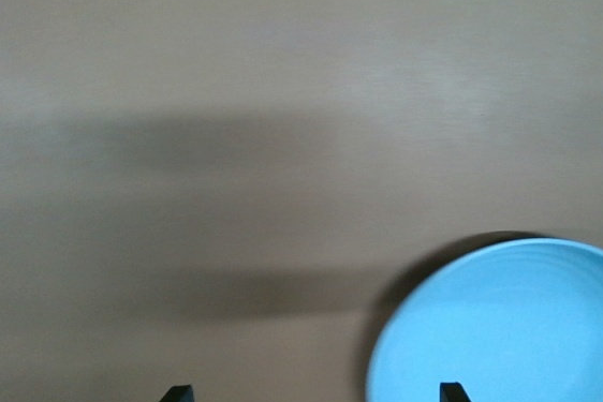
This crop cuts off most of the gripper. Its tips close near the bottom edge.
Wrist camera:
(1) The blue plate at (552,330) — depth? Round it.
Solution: 0.28 m
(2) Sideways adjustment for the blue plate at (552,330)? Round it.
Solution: Right 0.15 m
